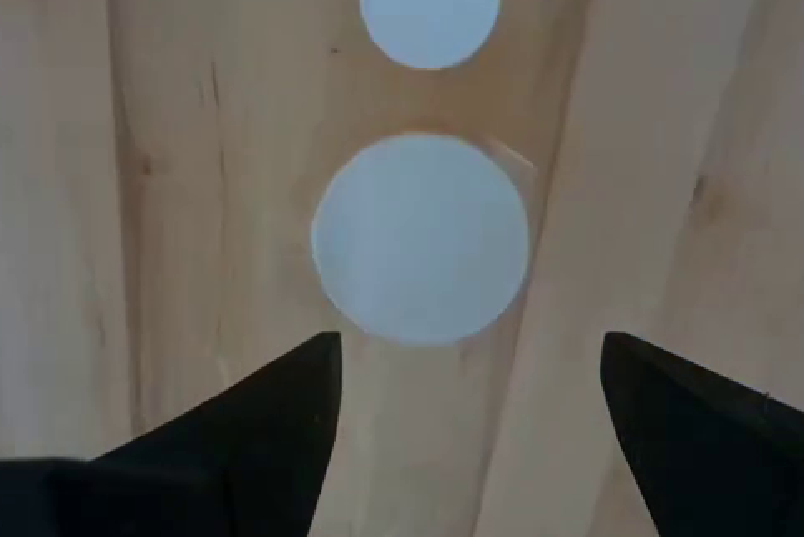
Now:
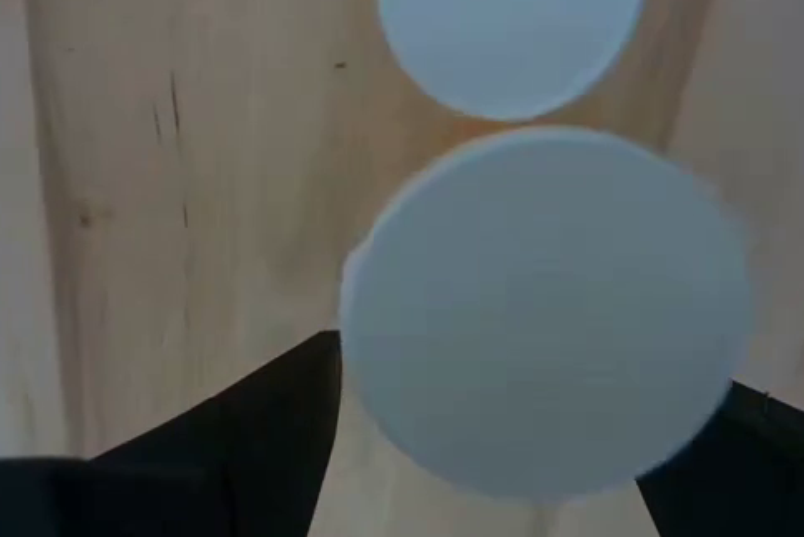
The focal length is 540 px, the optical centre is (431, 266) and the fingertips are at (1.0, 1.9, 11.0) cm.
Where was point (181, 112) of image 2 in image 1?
[220, 92]
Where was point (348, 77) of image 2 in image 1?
[341, 59]
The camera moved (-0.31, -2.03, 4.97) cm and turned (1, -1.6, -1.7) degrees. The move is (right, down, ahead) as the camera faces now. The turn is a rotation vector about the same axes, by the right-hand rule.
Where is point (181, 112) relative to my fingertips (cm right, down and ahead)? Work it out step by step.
Same point in image 1: (220, 92)
Lens distortion: small
With the camera's turn undone = (220, 92) rotated by (-1, 1.6, 1.7) degrees = (243, 98)
Disparity in x = 243 - 181 = 62 px
Pixels from centre = 243 - 431 = -188 px
Depth = (focal length · move right - pixels from centre · move ahead) / disparity = (540 · (-0.31) - (-188) · 4.97) / 62 = (-167.4 - (-934.36)) / 62 = 766.96 / 62 = 12.4 cm
Right of the camera = (x - centre x) · depth / focal length = (181 - 431) · 12.4 / 540 = -5.7 cm
Down from the camera = (y - centre y) · depth / focal length = (112 - 266) · 12.4 / 540 = -3.5 cm
Offset = (right, down, depth) - fingertips = (-5.7, -3.5, 12.4) - (1.0, 1.9, 11.0) = (-6.7, -5.4, 1.4) cm
Between the fingers? no
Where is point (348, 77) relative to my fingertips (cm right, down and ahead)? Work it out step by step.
Same point in image 1: (341, 59)
Lens distortion: small
With the camera's turn undone = (341, 59) rotated by (-1, 1.6, 1.7) degrees = (363, 68)
Disparity in x = 363 - 348 = 15 px
Pixels from centre = 363 - 431 = -68 px
Depth = (focal length · move right - pixels from centre · move ahead) / disparity = (540 · (-0.31) - (-68) · 4.97) / 15 = (-167.4 - (-337.96)) / 15 = 170.56 / 15 = 11.4 cm
Right of the camera = (x - centre x) · depth / focal length = (348 - 431) · 11.4 / 540 = -1.8 cm
Down from the camera = (y - centre y) · depth / focal length = (77 - 266) · 11.4 / 540 = -4.0 cm
Offset = (right, down, depth) - fingertips = (-1.8, -4.0, 11.4) - (1.0, 1.9, 11.0) = (-2.8, -5.9, 0.4) cm
Between the fingers? no
